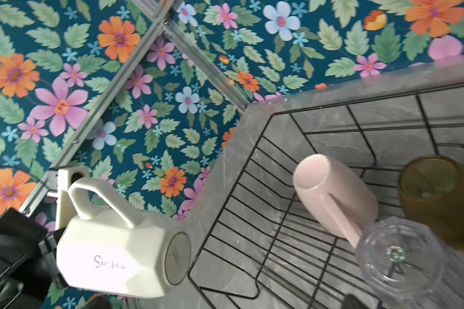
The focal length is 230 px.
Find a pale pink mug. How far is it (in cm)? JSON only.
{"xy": [337, 197], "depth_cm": 28.4}
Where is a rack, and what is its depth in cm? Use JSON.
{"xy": [286, 267], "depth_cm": 40.9}
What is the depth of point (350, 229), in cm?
27.6
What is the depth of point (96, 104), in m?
0.679
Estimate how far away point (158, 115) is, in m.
0.795
